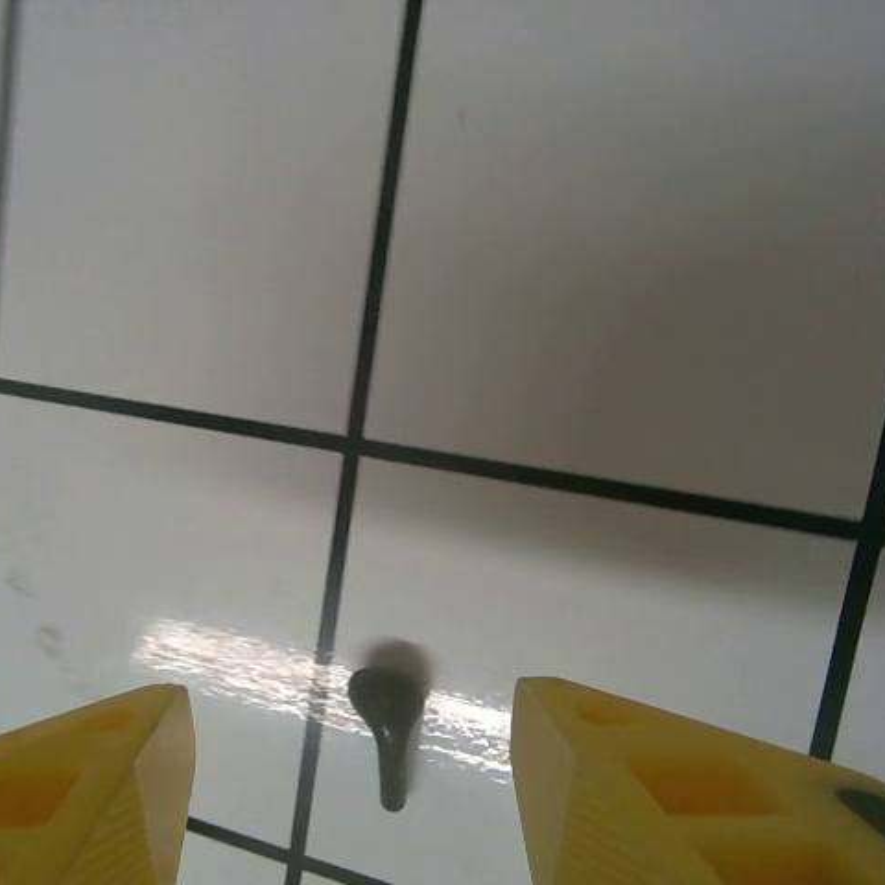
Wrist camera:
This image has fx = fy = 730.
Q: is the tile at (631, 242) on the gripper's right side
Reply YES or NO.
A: YES
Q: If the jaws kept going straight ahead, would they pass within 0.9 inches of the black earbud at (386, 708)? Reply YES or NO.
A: NO
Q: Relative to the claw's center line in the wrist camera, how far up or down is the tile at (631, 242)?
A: up: 1.8 inches
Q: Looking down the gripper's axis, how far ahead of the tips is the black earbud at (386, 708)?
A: 1.8 inches
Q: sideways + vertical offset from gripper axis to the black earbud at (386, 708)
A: right: 0.3 inches, down: 1.8 inches
